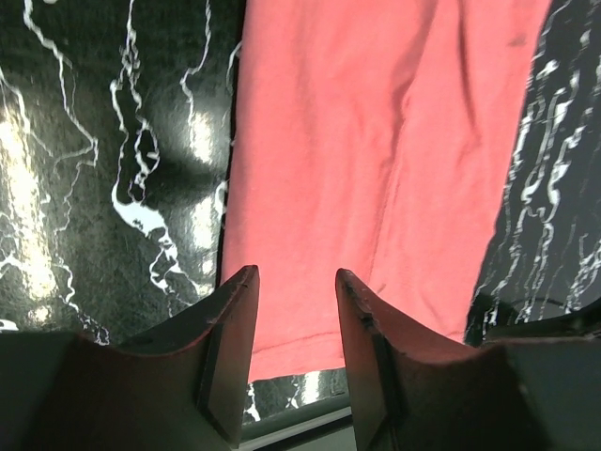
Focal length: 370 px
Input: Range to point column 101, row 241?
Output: 19.6cm
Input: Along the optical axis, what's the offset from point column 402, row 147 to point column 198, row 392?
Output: -19.5cm
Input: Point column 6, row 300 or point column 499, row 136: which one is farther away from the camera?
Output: point column 499, row 136
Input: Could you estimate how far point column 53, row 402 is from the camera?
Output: 3.2cm
